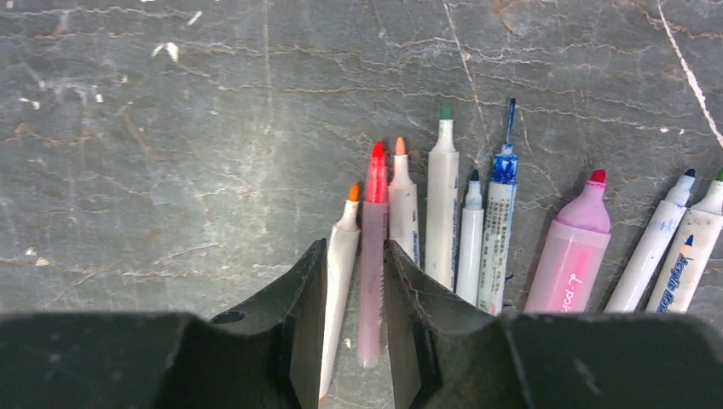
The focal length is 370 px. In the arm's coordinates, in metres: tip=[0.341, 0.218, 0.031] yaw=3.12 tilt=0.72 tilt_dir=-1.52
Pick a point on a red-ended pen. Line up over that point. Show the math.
Red-ended pen: pixel (375, 206)
Where the gripper would land: (358, 237)
Offset right in the picture ≈ 0.007 m
Offset up in the picture ≈ 0.014 m
Picture right, in the arm's axes = (cos(yaw), sin(yaw)) = (cos(3.12), sin(3.12)) = (-1.000, 0.022)
Picture up, in the arm's axes = (-sin(yaw), cos(yaw)) = (-0.022, -1.000)
Move = offset right · picture right + offset up · picture up = 0.007 · (-1.000, 0.022) + 0.014 · (-0.022, -1.000) = (-0.007, -0.014) m
Target = tip + move = (0.341, 0.218) + (-0.007, -0.014) = (0.334, 0.204) m
Length of the move = √((-0.007)² + (-0.014)²) = 0.016 m
Lined up already (within 0.02 m)? 0.016 < 0.02, so yes
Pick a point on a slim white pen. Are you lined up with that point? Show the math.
Slim white pen: pixel (668, 213)
Where the gripper would land: (358, 237)
Offset right in the picture ≈ 0.130 m
Offset up in the picture ≈ 0.014 m
Picture right, in the arm's axes = (cos(yaw), sin(yaw)) = (cos(3.12), sin(3.12)) = (-1.000, 0.022)
Picture up, in the arm's axes = (-sin(yaw), cos(yaw)) = (-0.022, -1.000)
Move = offset right · picture right + offset up · picture up = 0.130 · (-1.000, 0.022) + 0.014 · (-0.022, -1.000) = (-0.130, -0.011) m
Target = tip + move = (0.341, 0.218) + (-0.130, -0.011) = (0.211, 0.207) m
Length of the move = √((-0.130)² + (-0.011)²) = 0.130 m
Lined up (within 0.02 m)? 0.130 ≥ 0.02, so no
